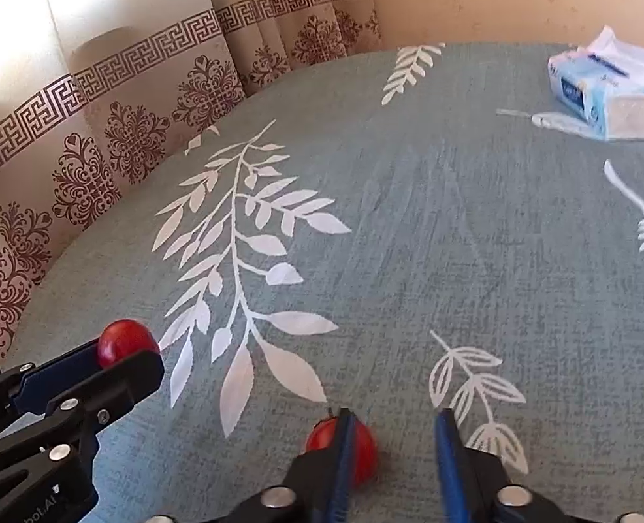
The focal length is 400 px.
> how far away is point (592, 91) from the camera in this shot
9.9 inches.
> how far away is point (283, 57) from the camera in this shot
26.4 inches.
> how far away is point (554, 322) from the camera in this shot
6.3 inches.
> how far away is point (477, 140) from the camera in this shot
11.8 inches.
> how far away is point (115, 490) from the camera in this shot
6.4 inches.
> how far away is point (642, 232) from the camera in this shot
7.0 inches.
